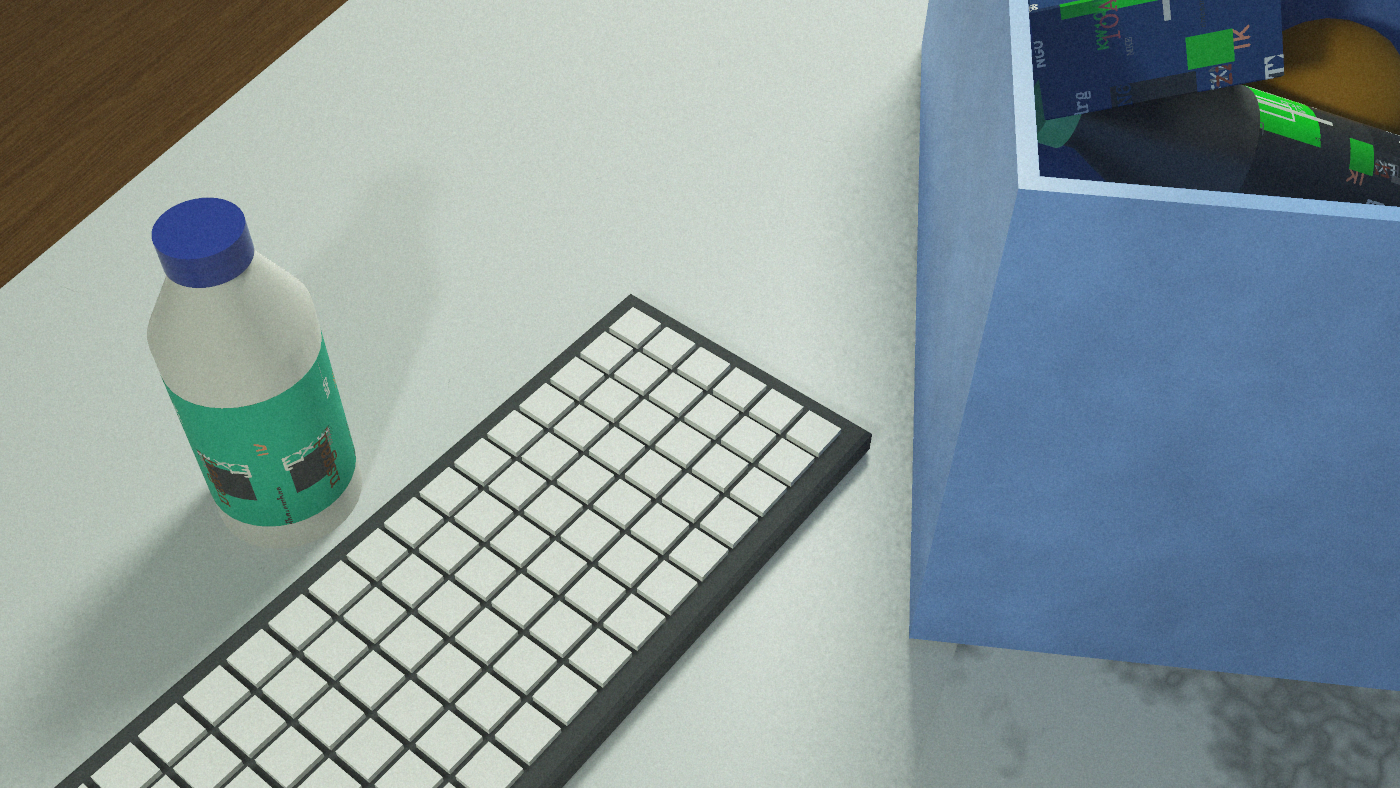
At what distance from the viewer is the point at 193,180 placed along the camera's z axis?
2.251ft

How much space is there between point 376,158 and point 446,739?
0.337 meters

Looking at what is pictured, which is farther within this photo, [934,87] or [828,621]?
[934,87]

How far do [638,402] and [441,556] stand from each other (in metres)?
0.107

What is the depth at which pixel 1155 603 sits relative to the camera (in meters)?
0.483

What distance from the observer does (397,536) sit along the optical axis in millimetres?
531

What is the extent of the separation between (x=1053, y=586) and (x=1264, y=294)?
0.149 meters

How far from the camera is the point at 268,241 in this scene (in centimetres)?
65.8

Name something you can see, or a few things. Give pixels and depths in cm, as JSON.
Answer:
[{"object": "bottle", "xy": [250, 380], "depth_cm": 47.2}]

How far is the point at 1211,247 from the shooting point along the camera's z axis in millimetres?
359

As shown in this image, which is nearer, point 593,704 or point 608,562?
point 593,704

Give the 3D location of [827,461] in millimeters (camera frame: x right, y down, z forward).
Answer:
(51, 27, 557)

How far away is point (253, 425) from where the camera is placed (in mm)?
487

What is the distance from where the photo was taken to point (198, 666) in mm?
493

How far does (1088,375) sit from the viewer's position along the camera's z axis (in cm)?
40.0

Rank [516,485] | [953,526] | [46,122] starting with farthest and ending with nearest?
[46,122]
[516,485]
[953,526]

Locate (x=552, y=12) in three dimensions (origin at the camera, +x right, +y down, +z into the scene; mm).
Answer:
(-84, -217, 785)

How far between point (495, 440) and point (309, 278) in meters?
0.147
